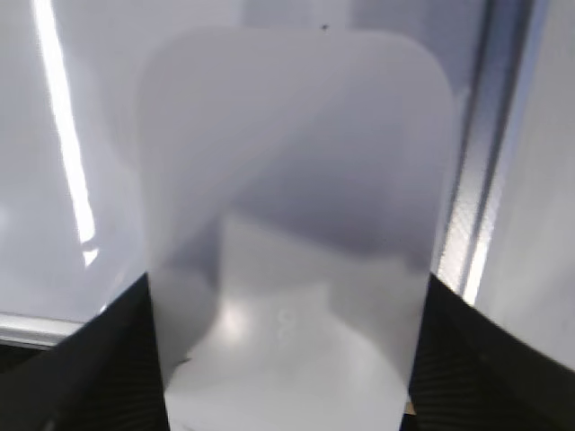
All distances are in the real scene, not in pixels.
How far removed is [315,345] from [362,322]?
0.01 meters

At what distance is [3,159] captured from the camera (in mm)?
193

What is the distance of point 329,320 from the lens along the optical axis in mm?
98

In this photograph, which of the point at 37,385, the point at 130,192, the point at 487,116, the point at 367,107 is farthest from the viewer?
the point at 130,192

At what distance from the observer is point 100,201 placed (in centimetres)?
19.8

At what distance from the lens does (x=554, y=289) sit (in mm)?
202

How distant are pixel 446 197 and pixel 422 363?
92 mm

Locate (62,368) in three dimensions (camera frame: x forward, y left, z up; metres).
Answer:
(0.072, 0.037, -0.027)

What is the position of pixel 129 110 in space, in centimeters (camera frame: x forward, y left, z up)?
(17.5, 6.3, 3.5)

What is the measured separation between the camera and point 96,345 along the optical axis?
0.08m

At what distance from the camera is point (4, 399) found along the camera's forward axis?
6.4 centimetres

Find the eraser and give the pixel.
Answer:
[296, 225]

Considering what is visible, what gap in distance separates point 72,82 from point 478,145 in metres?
0.16

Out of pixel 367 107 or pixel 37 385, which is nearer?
pixel 37 385

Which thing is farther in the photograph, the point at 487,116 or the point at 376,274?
the point at 487,116

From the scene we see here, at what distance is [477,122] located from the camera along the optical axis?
16.2cm

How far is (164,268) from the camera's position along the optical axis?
97 mm
